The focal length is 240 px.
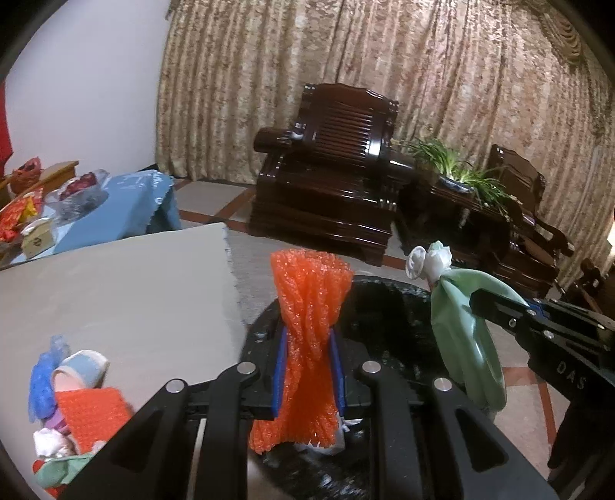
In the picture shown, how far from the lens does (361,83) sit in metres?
1.375

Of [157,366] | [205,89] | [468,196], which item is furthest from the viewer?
[205,89]

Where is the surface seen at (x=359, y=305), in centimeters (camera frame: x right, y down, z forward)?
(8.5, 7.1, 37.6)

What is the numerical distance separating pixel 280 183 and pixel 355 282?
953mm

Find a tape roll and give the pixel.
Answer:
[83,369]

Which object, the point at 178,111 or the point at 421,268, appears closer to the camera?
the point at 421,268

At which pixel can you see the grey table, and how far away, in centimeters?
(123,292), 30.4 centimeters

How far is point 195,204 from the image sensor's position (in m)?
1.651

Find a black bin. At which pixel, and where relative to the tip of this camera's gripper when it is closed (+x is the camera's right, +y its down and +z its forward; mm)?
[388,304], offset (137, 37, 245)

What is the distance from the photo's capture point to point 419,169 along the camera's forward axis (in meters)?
1.449

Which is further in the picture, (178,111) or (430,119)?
(178,111)

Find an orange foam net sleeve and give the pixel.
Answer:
[309, 308]

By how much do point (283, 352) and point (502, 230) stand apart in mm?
1751

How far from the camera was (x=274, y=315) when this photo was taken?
29.1 cm

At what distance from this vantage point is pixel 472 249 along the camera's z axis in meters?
1.445

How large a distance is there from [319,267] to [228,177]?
225.2 centimetres

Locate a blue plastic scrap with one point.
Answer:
[42, 381]

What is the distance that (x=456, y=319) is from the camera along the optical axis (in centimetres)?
13.8

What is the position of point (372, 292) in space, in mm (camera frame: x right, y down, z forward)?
(107, 50, 376)

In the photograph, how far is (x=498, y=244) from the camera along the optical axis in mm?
1222

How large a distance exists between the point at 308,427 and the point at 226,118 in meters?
2.258

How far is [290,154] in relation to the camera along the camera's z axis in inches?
51.17
